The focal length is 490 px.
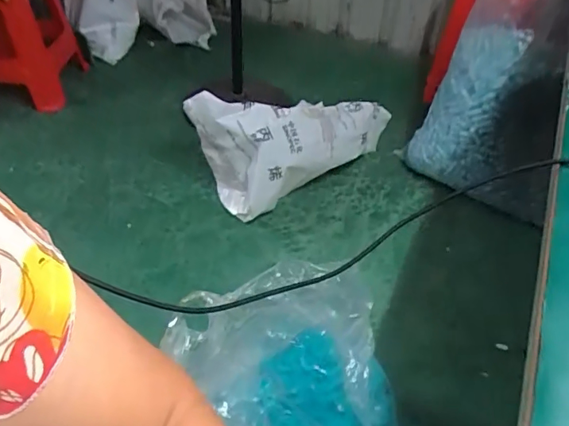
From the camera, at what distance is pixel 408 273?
1.432 meters

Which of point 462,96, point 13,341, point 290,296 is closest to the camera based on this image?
point 13,341

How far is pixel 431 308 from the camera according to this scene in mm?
1357

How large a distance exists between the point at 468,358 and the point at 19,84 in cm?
217.9

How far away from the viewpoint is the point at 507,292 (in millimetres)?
1374

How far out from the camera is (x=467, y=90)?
4.589ft

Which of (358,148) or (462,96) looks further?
(358,148)

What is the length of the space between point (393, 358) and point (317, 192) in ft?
2.348

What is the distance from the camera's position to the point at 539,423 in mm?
333

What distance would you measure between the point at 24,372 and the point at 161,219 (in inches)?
56.61

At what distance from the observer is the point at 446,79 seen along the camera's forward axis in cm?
144.7

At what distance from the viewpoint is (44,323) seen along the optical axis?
0.228 metres

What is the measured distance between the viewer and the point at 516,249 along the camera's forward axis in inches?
57.46

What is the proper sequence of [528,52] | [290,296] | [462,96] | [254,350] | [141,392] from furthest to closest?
[462,96]
[528,52]
[254,350]
[290,296]
[141,392]

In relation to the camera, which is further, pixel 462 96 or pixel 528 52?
pixel 462 96

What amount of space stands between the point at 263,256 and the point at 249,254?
0.142 feet

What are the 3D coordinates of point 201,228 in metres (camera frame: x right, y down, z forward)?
(-0.269, 0.050, 1.570)

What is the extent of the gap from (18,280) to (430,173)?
64.22 inches

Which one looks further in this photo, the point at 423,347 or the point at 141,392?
the point at 423,347

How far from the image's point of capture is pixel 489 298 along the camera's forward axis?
1.370 m

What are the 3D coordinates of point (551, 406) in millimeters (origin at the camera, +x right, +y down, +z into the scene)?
(188, 136, 341)

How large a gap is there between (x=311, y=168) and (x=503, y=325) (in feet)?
2.530

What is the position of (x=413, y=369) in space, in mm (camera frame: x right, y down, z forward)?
(320, 389, 1202)
